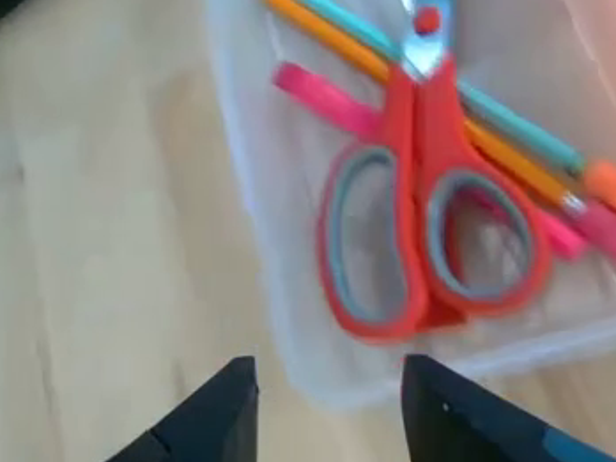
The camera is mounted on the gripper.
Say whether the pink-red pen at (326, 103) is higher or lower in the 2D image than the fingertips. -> higher
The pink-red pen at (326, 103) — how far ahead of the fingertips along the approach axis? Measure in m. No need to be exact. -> 0.14 m
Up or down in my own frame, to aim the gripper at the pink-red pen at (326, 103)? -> up
